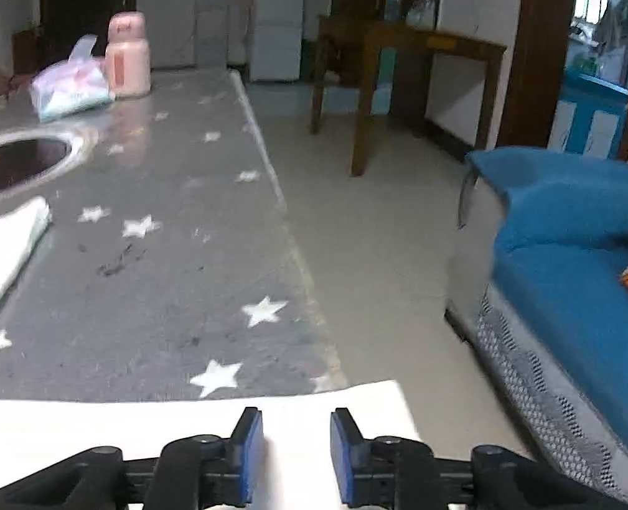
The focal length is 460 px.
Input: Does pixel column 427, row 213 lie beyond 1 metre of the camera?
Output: Yes
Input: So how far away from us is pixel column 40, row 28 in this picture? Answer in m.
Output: 3.48
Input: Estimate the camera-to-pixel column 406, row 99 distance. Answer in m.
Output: 3.21
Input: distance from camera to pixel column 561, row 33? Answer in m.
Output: 1.92
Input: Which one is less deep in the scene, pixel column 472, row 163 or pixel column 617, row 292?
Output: pixel column 617, row 292
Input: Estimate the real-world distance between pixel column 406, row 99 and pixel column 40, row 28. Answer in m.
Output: 3.43
